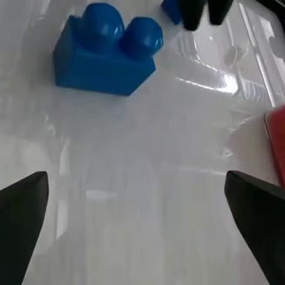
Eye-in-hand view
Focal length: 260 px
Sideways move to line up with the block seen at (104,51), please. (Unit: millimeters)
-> left by 14 mm
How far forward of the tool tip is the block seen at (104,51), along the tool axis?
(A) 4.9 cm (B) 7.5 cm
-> B
